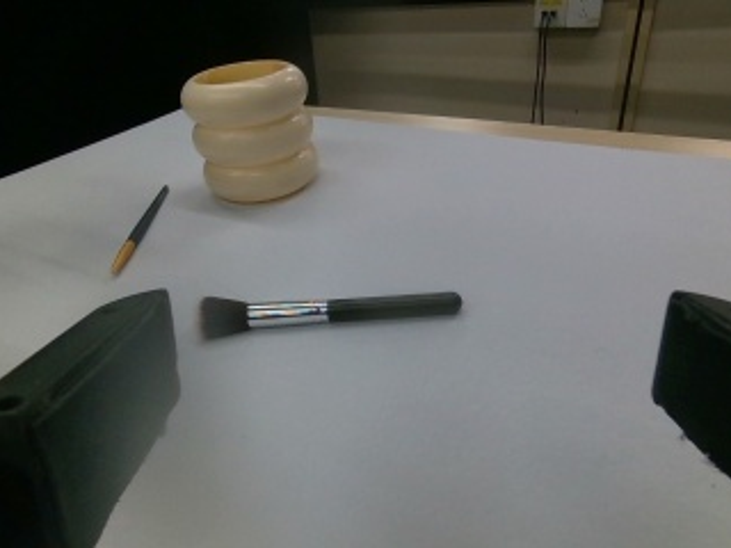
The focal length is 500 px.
- measured depth of the point at (560,231): 33.0cm
- Euclidean the point at (576,425)–the point at (560,231): 16.1cm
- camera-nearest of the point at (378,275) and the point at (145,165): the point at (378,275)
